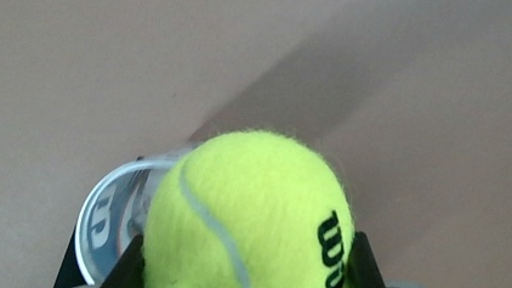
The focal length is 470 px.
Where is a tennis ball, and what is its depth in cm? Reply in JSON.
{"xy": [249, 225], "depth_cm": 11.8}
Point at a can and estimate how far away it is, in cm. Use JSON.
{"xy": [112, 218], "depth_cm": 26.9}
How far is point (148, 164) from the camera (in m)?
0.259
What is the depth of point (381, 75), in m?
0.437
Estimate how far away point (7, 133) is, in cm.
42.6
